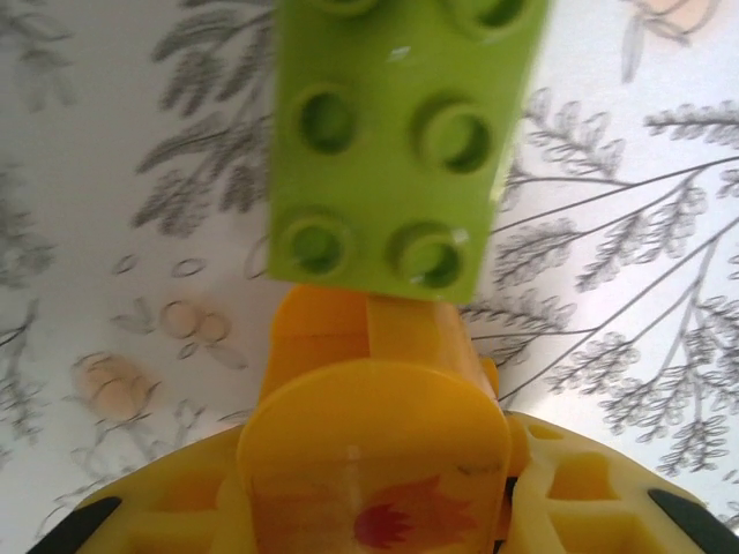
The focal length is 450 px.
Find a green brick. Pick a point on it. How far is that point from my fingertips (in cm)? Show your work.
Where the fingertips would meet: pixel (382, 442), depth ≈ 9.4 cm
Green brick: pixel (401, 91), depth ≈ 5.4 cm
Ahead = object depth - fingertip depth = 5.4 - 9.4 = -4.0 cm
Right of the fingertips ≈ 0.2 cm
Down from the fingertips ≈ -5.7 cm
Total distance = √(ahead² + right² + down²) = √((-4.0)² + 0.2² + (-5.7)²) = 7.0 cm
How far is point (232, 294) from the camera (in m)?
0.089
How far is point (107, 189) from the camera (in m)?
0.079
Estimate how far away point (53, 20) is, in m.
0.068
